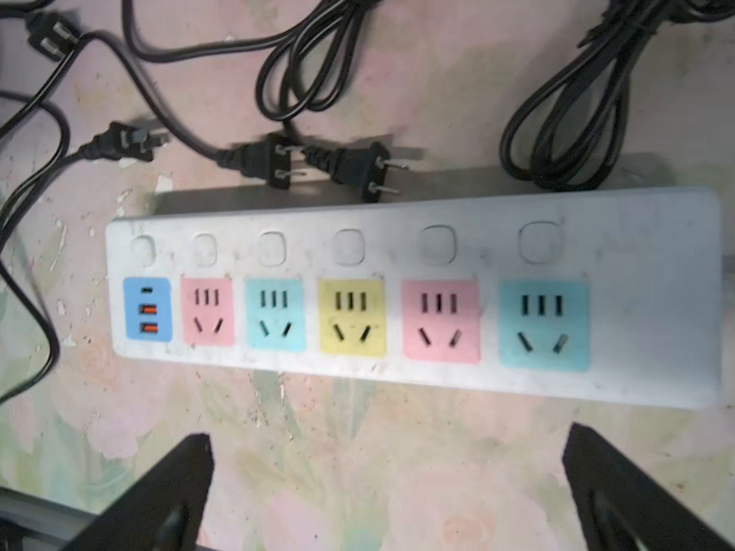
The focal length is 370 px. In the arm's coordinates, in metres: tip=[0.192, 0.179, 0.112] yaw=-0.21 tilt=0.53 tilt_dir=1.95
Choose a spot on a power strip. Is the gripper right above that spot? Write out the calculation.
Power strip: pixel (645, 293)
Where the gripper would land: (430, 351)
Gap right in the image ≈ 0.080 m
Gap up in the image ≈ 0.029 m
Image right, in the arm's axes = (cos(yaw), sin(yaw)) = (cos(-0.21), sin(-0.21)) = (0.978, -0.208)
Image up, in the arm's axes = (-sin(yaw), cos(yaw)) = (0.208, 0.978)
Move = gap right × image right + gap up × image up = 0.080 × (0.978, -0.208) + 0.029 × (0.208, 0.978) = (0.084, 0.012) m
Target = tip + move = (0.192, 0.179) + (0.084, 0.012) = (0.276, 0.191) m
Length of the move = √(0.084² + 0.012²) = 0.085 m
Lined up (within 0.02 m)? 0.085 ≥ 0.02, so no
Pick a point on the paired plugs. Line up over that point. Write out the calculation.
Paired plugs: pixel (273, 163)
Where the gripper would land: (430, 351)
Gap right in the image ≈ -0.089 m
Gap up in the image ≈ 0.083 m
Image right, in the arm's axes = (cos(yaw), sin(yaw)) = (cos(-0.21), sin(-0.21)) = (0.978, -0.208)
Image up, in the arm's axes = (-sin(yaw), cos(yaw)) = (0.208, 0.978)
Move = gap right × image right + gap up × image up = -0.089 × (0.978, -0.208) + 0.083 × (0.208, 0.978) = (-0.070, 0.100) m
Target = tip + move = (0.192, 0.179) + (-0.070, 0.100) = (0.122, 0.279) m
Length of the move = √((-0.070)² + 0.100²) = 0.122 m
Lined up to begin with (within 0.02 m)? 0.122 ≥ 0.02, so no
